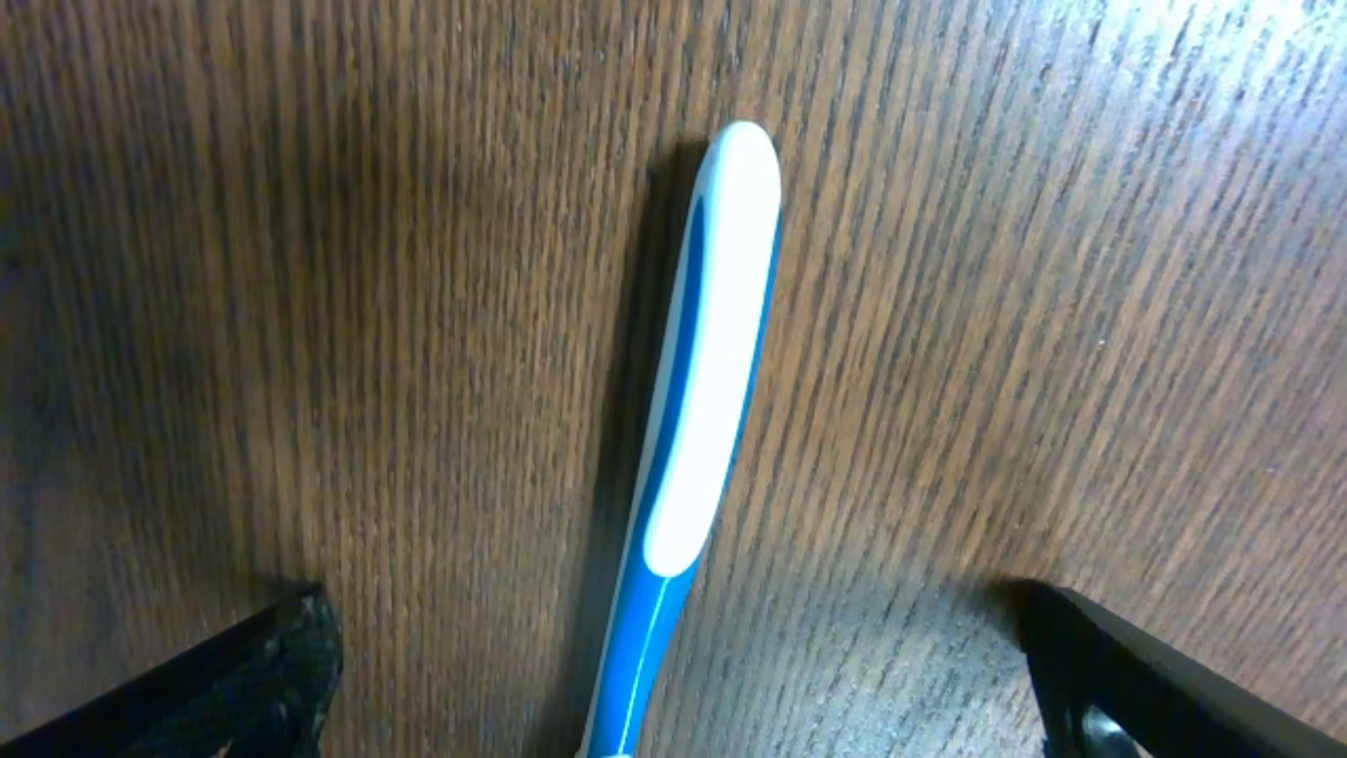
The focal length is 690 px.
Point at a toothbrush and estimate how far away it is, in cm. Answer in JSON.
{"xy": [731, 232], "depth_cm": 6.5}
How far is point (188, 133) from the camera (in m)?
0.071
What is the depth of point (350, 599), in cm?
9.4
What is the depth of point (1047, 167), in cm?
7.2
